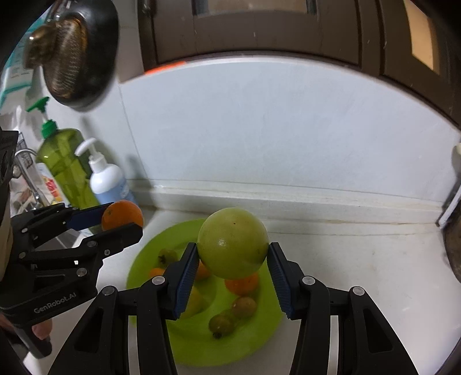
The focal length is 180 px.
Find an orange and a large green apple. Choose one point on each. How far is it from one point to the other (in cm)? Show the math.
Orange: at (122, 213), depth ≈ 13.0 cm
Large green apple: at (232, 241), depth ≈ 10.1 cm
Difference across the image ≈ 9.5 cm
Depth difference = 13.0 - 10.1 = 2.9 cm
Straight-line distance = sqrt(difference across the image^2 + depth difference^2) = sqrt(9.5^2 + 2.9^2) = 9.9 cm
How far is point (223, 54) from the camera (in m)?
0.20
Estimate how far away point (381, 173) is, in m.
0.22
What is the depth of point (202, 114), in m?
0.21
